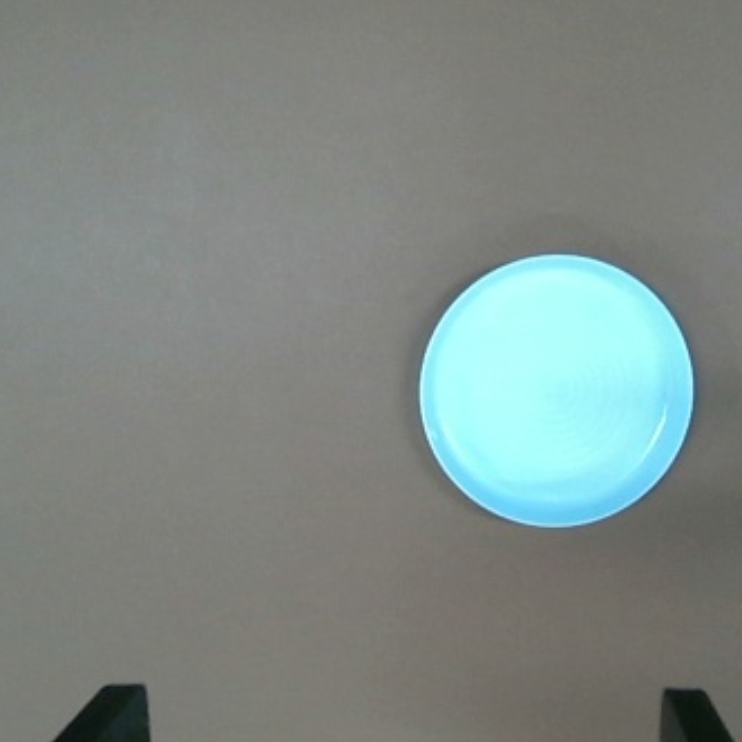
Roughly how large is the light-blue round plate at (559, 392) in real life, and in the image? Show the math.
Physical span: about 18.8 cm
Opposite edges: (419, 391), (693, 391)
Apparent span = 693 - 419 = 274 px
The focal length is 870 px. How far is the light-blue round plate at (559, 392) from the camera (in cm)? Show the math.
Distance from the camera = focal length * physical span / apparent span = 870 * 18.8 / 274 = 59.7 cm
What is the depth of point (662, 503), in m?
0.62
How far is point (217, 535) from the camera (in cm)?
62.0
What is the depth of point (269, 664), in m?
0.63
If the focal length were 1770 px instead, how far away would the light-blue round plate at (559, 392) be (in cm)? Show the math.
Distance from the camera = focal length * physical span / apparent span = 1770 * 18.8 / 274 = 121.4 cm
